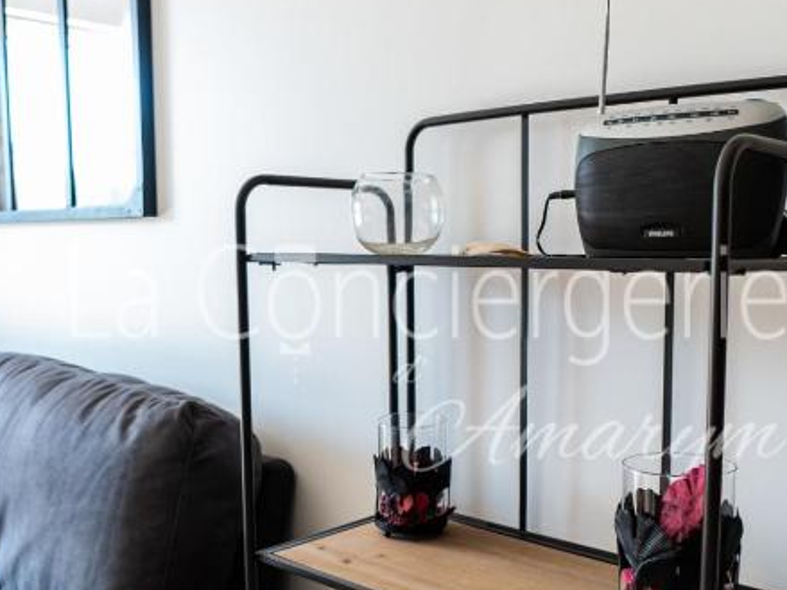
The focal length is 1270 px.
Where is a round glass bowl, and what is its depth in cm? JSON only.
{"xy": [397, 212], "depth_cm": 147.0}
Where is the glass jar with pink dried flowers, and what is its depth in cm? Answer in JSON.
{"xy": [673, 555], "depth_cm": 117.5}
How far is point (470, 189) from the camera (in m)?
1.630
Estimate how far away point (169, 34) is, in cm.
208.4
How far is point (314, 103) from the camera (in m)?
1.816
